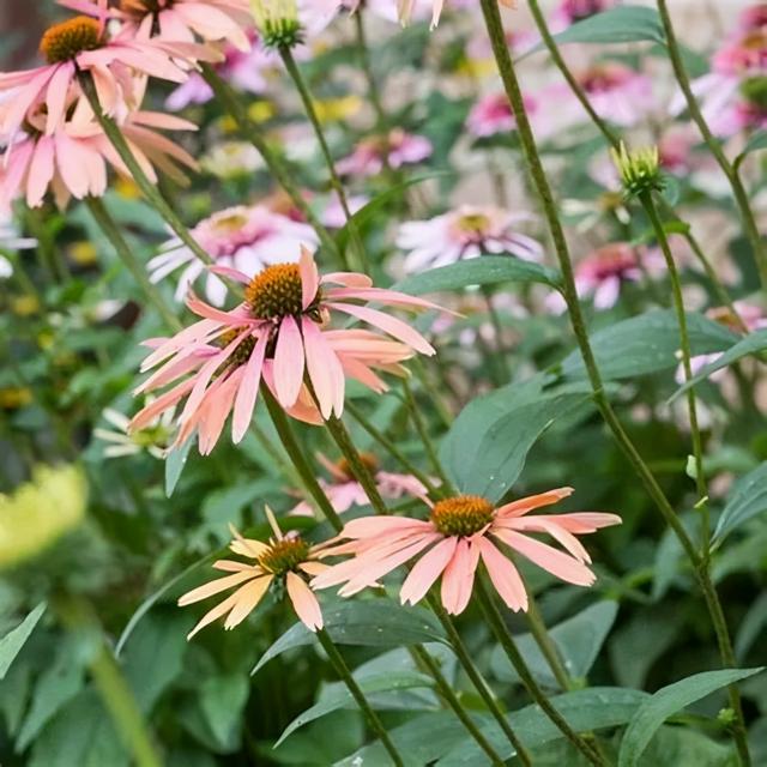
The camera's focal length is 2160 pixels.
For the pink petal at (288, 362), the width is 0.9 cm.
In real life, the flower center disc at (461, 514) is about 2.1 cm long.
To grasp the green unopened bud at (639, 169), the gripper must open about 1.6 cm.
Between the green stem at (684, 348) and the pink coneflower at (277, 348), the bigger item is the green stem.
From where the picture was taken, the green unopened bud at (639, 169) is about 77.9 cm away.
